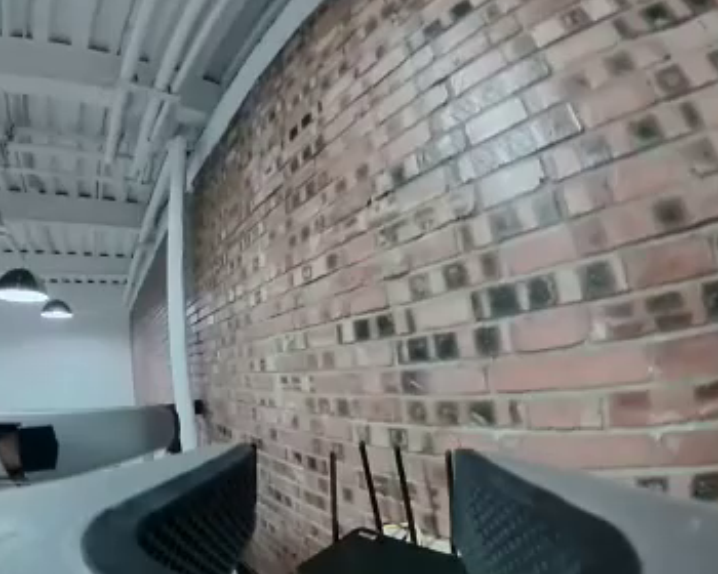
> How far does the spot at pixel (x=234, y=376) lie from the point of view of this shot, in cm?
The spot at pixel (x=234, y=376) sits about 121.6 centimetres away.
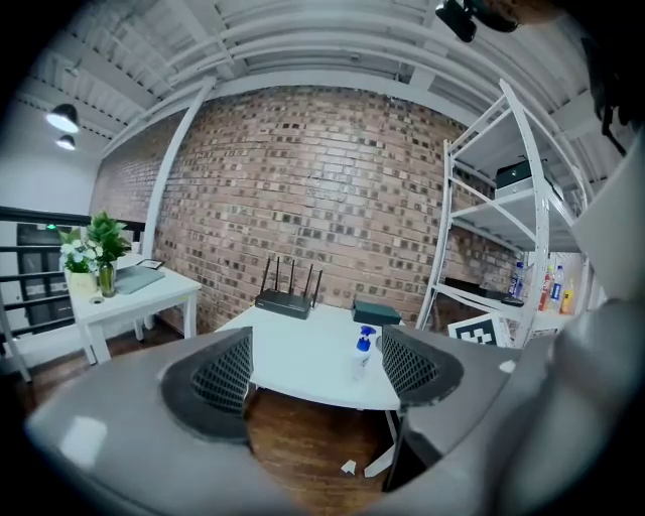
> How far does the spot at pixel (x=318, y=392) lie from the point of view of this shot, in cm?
The spot at pixel (x=318, y=392) sits about 28.5 centimetres away.
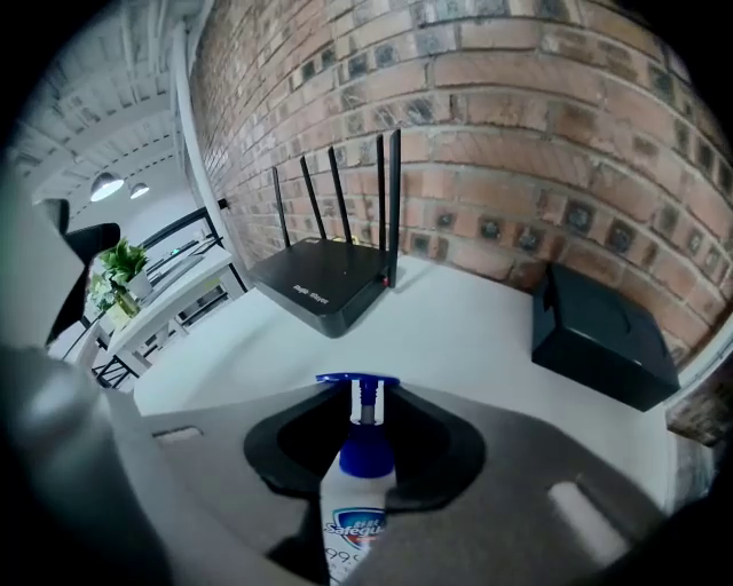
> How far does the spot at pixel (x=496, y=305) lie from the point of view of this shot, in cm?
The spot at pixel (x=496, y=305) sits about 23.0 centimetres away.
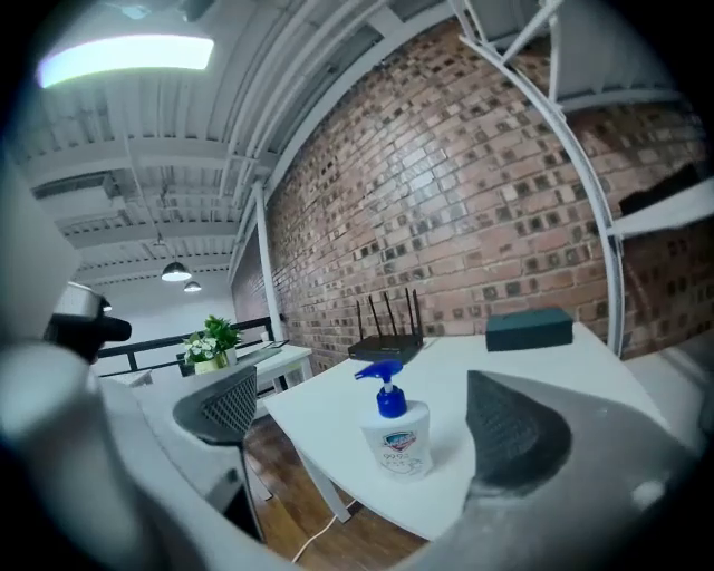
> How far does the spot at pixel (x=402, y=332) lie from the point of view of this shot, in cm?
The spot at pixel (x=402, y=332) sits about 75.9 centimetres away.
